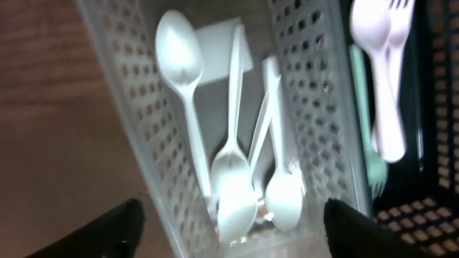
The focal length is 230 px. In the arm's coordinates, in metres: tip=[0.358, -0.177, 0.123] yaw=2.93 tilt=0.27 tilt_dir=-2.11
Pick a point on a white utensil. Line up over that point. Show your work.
White utensil: at (179, 57)
Going straight down, the gripper lands at: (218, 137)
Offset right in the picture ≈ -0.031 m
Offset up in the picture ≈ 0.070 m
Picture right, in the arm's axes = (cos(yaw), sin(yaw)) = (cos(2.93), sin(2.93)) = (-0.978, 0.210)
Picture up, in the arm's axes = (-sin(yaw), cos(yaw)) = (-0.210, -0.978)
Move = offset right × picture right + offset up × picture up = -0.031 × (-0.978, 0.210) + 0.070 × (-0.210, -0.978) = (0.016, -0.075) m
Target = tip + move = (0.358, -0.177) + (0.016, -0.075) = (0.374, -0.252) m
Length of the move = √(0.016² + (-0.075)²) = 0.077 m
Lined up to begin with (within 0.02 m)? 0.077 ≥ 0.02, so no
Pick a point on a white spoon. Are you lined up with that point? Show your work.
White spoon: at (370, 18)
Going straight down, the gripper lands at: (218, 137)
Offset right in the picture ≈ 0.128 m
Offset up in the picture ≈ 0.106 m
Picture right, in the arm's axes = (cos(yaw), sin(yaw)) = (cos(2.93), sin(2.93)) = (-0.978, 0.210)
Picture up, in the arm's axes = (-sin(yaw), cos(yaw)) = (-0.210, -0.978)
Move = offset right × picture right + offset up × picture up = 0.128 × (-0.978, 0.210) + 0.106 × (-0.210, -0.978) = (-0.147, -0.077) m
Target = tip + move = (0.358, -0.177) + (-0.147, -0.077) = (0.211, -0.254) m
Length of the move = √((-0.147)² + (-0.077)²) = 0.166 m
Lined up (within 0.02 m)? 0.166 ≥ 0.02, so no
